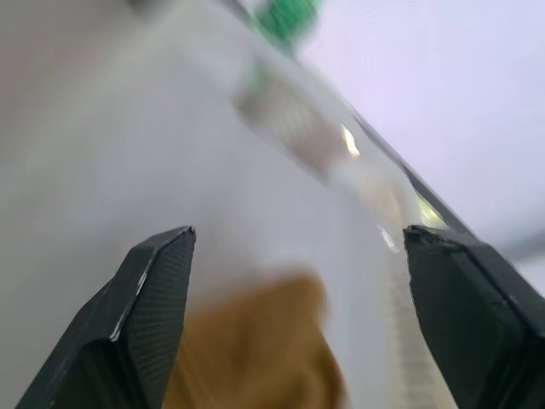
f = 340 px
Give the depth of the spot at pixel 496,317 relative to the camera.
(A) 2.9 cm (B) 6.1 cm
B
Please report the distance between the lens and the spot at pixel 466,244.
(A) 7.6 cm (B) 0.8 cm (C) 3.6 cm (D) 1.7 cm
A
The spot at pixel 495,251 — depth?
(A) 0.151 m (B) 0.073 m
B
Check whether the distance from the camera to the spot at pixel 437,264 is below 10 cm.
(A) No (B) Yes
B
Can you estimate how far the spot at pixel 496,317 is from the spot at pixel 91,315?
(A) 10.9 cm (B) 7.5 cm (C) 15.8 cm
B
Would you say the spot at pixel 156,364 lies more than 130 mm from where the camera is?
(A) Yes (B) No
B
